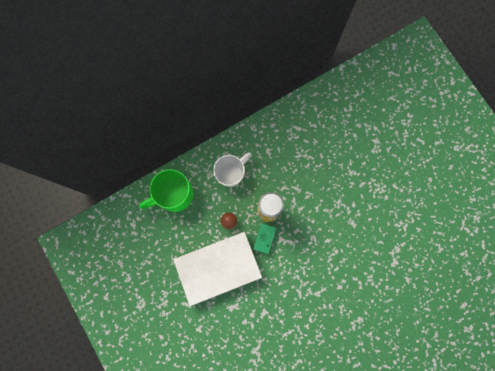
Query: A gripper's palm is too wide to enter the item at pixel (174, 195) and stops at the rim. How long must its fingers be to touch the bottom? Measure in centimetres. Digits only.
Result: 7.6
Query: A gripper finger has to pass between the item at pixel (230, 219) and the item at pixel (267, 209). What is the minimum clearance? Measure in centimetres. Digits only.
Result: 5.1
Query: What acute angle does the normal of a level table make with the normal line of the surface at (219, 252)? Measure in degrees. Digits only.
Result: 0
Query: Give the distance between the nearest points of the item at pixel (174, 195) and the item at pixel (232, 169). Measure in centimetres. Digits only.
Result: 6.0
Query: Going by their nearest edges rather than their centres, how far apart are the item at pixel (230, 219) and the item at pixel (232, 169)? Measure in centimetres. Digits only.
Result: 6.1
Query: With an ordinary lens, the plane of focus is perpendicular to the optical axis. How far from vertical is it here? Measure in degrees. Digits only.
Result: 81
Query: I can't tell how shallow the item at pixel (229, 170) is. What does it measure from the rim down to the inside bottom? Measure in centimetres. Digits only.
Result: 5.7
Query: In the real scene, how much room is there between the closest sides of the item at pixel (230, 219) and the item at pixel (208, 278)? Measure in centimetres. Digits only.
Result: 1.8
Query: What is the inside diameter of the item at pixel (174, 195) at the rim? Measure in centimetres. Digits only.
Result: 8.4
